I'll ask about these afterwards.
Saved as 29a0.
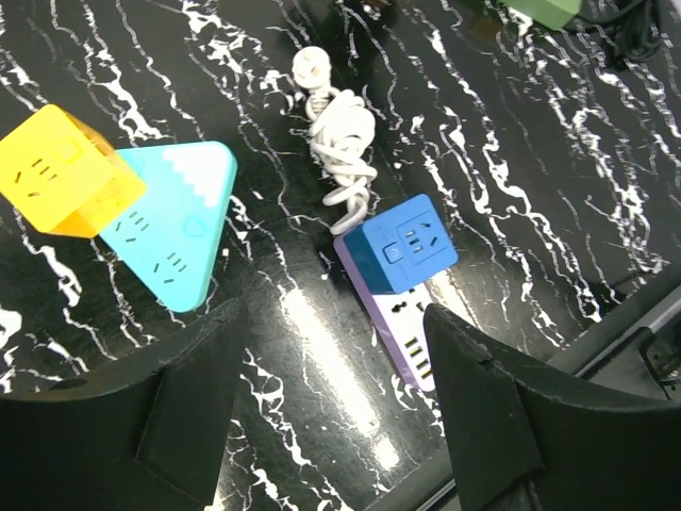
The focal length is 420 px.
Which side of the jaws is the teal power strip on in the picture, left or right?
left
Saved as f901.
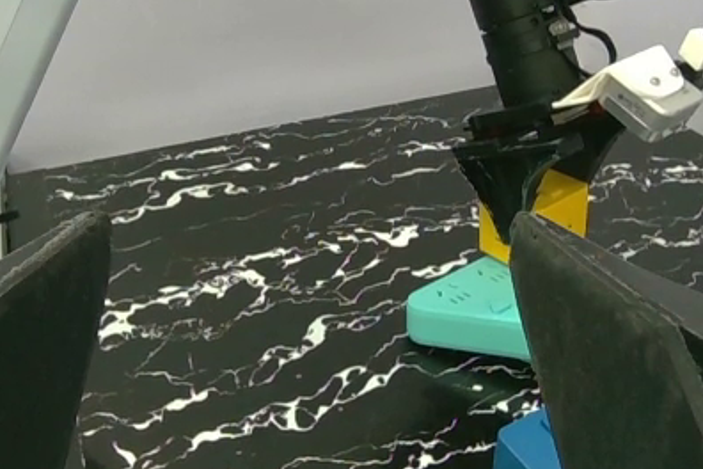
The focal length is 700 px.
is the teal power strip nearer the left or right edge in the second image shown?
right
